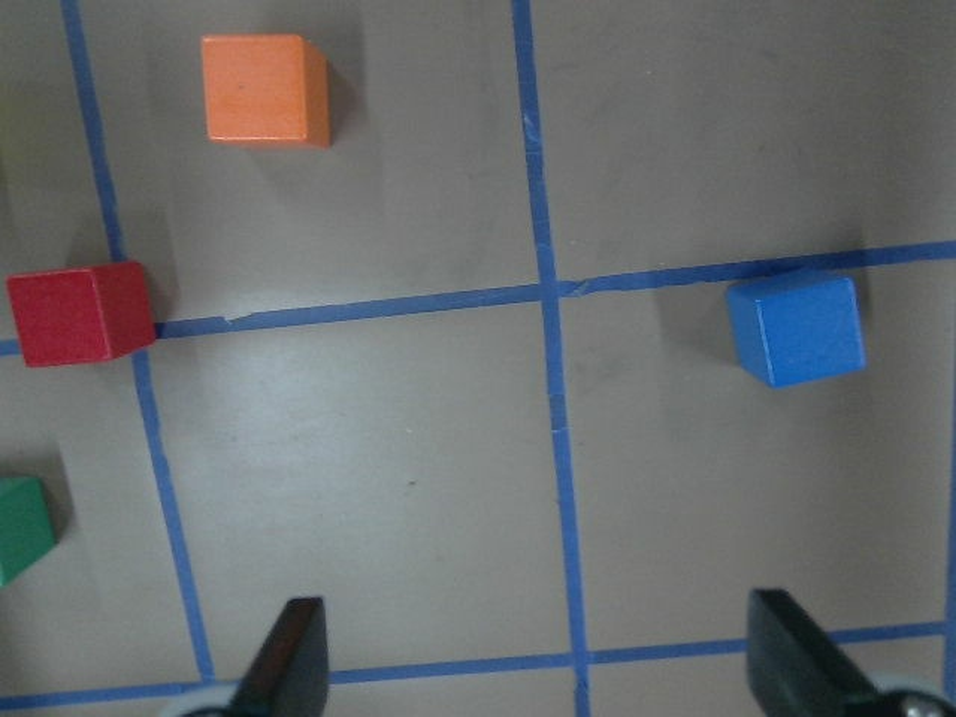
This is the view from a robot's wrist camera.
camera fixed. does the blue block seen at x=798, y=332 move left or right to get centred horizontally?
left
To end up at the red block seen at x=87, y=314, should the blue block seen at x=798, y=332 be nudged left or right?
left
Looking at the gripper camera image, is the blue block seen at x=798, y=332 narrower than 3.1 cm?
no
